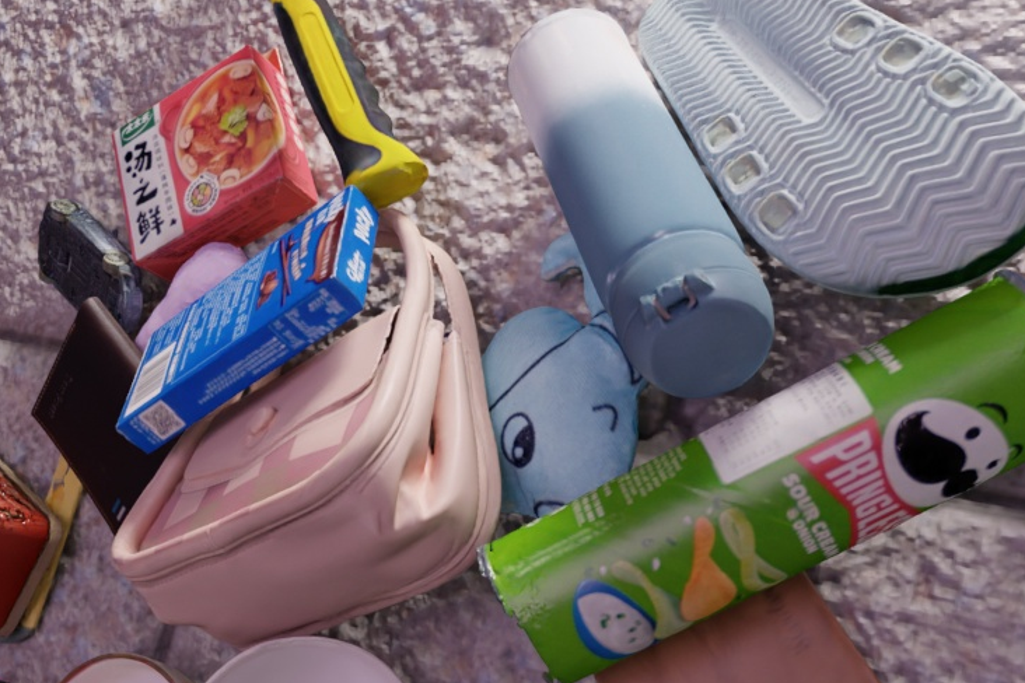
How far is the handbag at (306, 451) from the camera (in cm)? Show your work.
Edges: (465, 283), (160, 622)
Real span ≈ 23.3 cm
Apparent span = √((465 − 160)² + (622 − 283)²) = 456 px
Focal length ≈ 1280 px
Depth = focal length × real span / apparent span = 1280 × 23.3 / 456 = 65.4 cm
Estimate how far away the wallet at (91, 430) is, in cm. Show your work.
Edges: (89, 298), (115, 531)
Real span ≈ 13.9 cm
Apparent span = √((115 − 89)² + (531 − 298)²) = 234 px
Depth = focal length × real span / apparent span = 1280 × 13.9 / 234 = 76.0 cm
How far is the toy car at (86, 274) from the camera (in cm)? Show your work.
Edges: (39, 223), (144, 318)
Real span ≈ 9.0 cm
Apparent span = √((144 − 39)² + (318 − 223)²) = 142 px
Depth = focal length × real span / apparent span = 1280 × 9.0 / 142 = 81.1 cm
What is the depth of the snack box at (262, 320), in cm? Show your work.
Edges: (116, 424), (378, 224)
Real span ≈ 17.0 cm
Apparent span = √((378 − 116)² + (424 − 224)²) = 330 px
Depth = focal length × real span / apparent span = 1280 × 17.0 / 330 = 65.9 cm
